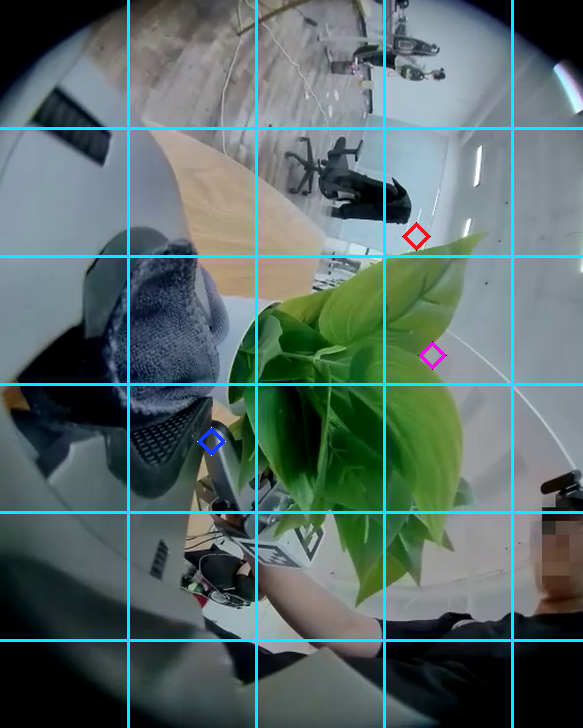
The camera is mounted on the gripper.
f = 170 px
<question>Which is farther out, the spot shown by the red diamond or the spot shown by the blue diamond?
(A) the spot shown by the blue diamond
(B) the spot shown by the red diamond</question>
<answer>(B) the spot shown by the red diamond</answer>
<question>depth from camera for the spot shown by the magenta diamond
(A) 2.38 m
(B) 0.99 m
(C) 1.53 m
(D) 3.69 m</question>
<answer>(D) 3.69 m</answer>
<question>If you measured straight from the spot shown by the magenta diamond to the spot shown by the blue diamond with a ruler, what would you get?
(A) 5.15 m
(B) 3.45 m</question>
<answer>(A) 5.15 m</answer>
